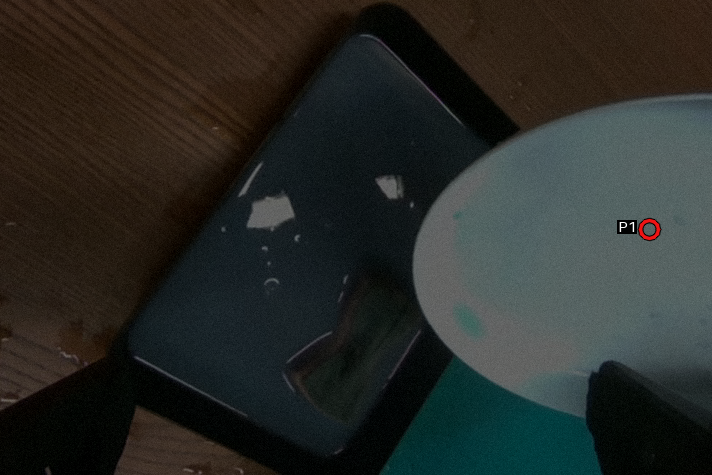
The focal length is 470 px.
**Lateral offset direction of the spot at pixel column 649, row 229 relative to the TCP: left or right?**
Right, I think.

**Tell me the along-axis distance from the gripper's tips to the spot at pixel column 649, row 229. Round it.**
Around 8 centimeters forward.

